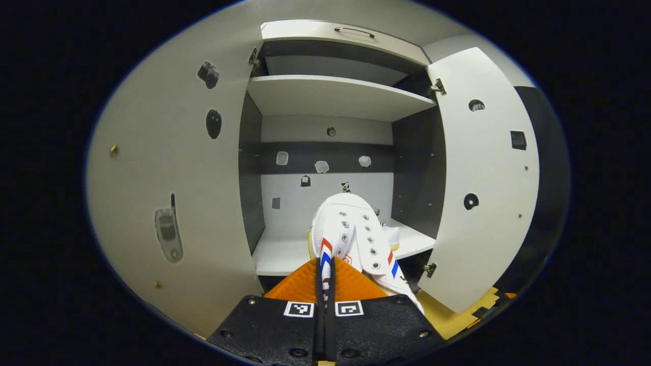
Question: Guess how far the point at (354, 128) is from the lens.
Answer: 512 mm

Question: Answer this for the image: the point at (414, 109) closer to the camera than the point at (194, 207)?
Answer: no

Question: How far does the point at (289, 202) lie from the point of view of this shot?
Answer: 510 mm

Question: please estimate depth for the point at (426, 136)
Answer: 376 mm

Question: Camera distance of the point at (370, 194)?
Answer: 556 mm

Question: Along the viewing direction, how far away is the point at (450, 166)?
Answer: 300 mm

